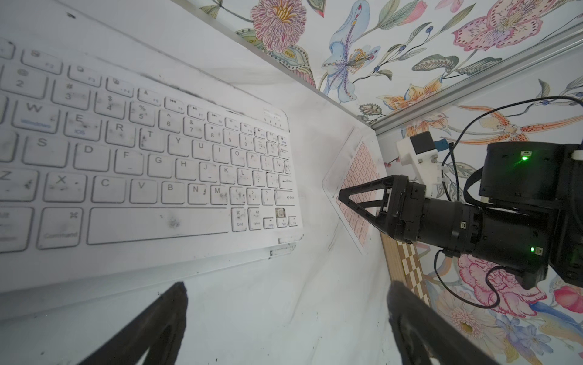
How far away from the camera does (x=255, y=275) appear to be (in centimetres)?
19.5

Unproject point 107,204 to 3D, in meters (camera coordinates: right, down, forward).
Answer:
(-0.103, 0.014, 0.116)

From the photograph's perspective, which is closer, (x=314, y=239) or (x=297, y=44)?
(x=314, y=239)

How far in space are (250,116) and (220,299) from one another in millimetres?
161

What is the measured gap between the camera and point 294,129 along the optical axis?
309 mm

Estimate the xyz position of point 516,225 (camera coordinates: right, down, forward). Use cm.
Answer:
(23.0, 4.5, 20.6)

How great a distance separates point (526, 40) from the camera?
42.5 cm

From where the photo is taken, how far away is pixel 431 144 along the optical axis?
0.894 feet

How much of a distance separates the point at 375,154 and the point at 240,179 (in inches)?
18.17

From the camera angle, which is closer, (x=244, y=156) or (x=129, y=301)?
(x=129, y=301)

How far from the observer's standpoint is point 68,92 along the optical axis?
0.12 metres

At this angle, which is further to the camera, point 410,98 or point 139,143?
point 410,98

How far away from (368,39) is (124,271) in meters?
0.46

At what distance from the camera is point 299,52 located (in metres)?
0.37

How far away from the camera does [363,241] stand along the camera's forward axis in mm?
371

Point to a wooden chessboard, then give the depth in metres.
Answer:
[410,266], 0.418 metres

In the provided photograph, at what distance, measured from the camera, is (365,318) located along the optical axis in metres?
0.31

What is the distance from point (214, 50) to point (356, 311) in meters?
0.37
